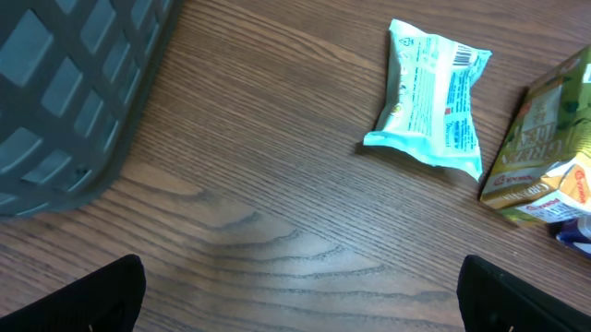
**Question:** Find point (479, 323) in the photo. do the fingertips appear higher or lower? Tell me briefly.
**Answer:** In the photo, the fingertips appear higher than point (479, 323).

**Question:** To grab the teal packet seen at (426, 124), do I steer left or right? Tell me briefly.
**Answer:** From what I can see, right.

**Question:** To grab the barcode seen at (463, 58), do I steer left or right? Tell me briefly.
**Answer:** From what I can see, right.

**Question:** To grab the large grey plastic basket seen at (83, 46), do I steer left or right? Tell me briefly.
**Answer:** From what I can see, left.

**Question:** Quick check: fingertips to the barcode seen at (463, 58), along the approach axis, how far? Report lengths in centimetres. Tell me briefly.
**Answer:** The barcode seen at (463, 58): 18.5 cm.

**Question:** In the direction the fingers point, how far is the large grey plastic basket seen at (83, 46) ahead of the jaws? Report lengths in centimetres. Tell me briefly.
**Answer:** About 6.3 cm along the axis.

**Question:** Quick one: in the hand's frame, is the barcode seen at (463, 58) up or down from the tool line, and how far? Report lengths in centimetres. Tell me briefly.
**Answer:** The gripper should go 4.5 cm up.

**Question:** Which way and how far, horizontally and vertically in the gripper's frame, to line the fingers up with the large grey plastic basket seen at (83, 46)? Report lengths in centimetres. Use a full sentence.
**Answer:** Move the gripper 8.9 cm to the left and 6.3 cm up.

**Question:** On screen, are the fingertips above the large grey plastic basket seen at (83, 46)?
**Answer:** No.

